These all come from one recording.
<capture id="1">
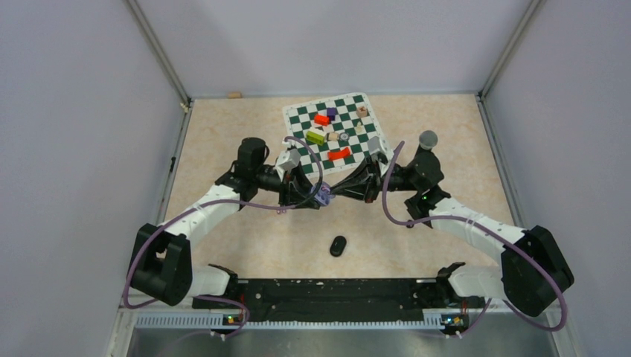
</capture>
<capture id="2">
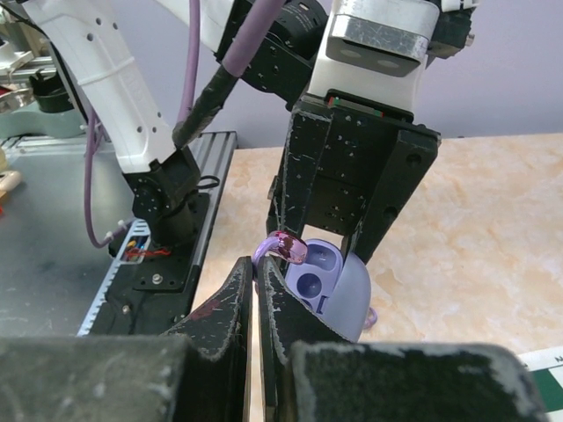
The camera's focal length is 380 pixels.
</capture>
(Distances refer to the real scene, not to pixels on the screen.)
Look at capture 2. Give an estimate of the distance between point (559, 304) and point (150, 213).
48.9 cm
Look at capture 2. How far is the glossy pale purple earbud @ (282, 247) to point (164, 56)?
65.5 cm
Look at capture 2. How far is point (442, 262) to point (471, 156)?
26.3 cm
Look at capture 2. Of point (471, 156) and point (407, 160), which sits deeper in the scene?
Point (471, 156)
